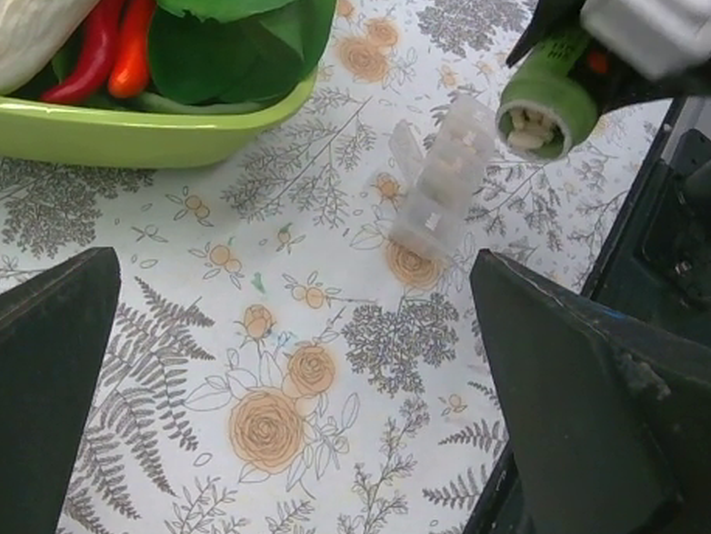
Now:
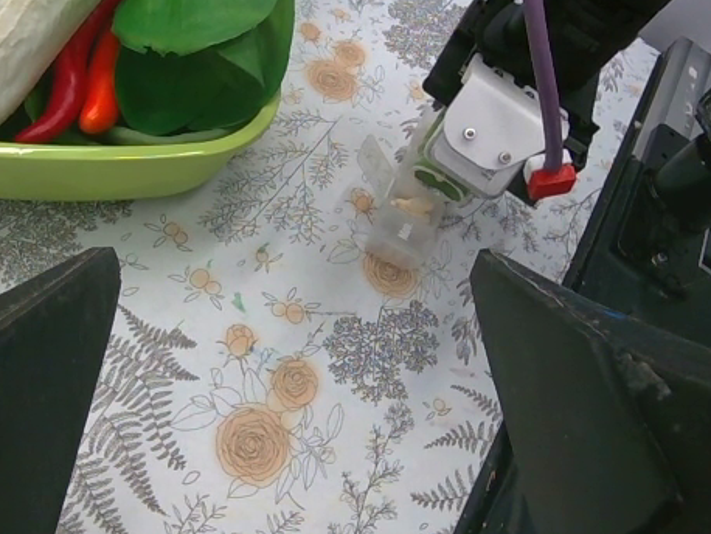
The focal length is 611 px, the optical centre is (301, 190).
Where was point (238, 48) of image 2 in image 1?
[279, 19]
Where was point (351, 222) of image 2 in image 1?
[376, 208]
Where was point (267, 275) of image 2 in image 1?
[289, 256]
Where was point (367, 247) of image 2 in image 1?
[391, 234]
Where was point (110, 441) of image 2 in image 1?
[122, 417]
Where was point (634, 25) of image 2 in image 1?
moved
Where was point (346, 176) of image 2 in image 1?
[373, 159]
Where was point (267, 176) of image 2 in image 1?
[293, 154]
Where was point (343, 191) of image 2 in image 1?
[370, 175]
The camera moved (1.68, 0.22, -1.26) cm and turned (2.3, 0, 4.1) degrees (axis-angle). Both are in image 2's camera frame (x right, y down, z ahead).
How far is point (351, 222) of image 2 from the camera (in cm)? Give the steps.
Same point in image 1: (376, 208)
Lens distortion: small
With the camera's turn undone = (376, 208) rotated by (-2.3, 0, -4.1) degrees = (378, 227)
Disparity in x = 378 − 351 = 27 px
Pixels from centre = 378 − 301 = 77 px
Depth = (focal length × move right − pixels from centre × move ahead) ÷ disparity = (611 × 1.68 − 77 × (-1.26)) ÷ 27 = (1026.48 − (-97.02)) ÷ 27 = 1123.5 ÷ 27 = 41.6 cm
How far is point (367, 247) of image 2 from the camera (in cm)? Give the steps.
Same point in image 1: (391, 234)
Lens distortion: small
With the camera's turn undone = (391, 234) rotated by (-2.3, 0, -4.1) degrees = (395, 252)
Disparity in x = 395 − 367 = 28 px
Pixels from centre = 395 − 301 = 94 px
Depth = (focal length × move right − pixels from centre × move ahead) ÷ disparity = (611 × 1.68 − 94 × (-1.26)) ÷ 28 = (1026.48 − (-118.44)) ÷ 28 = 1144.92 ÷ 28 = 40.9 cm
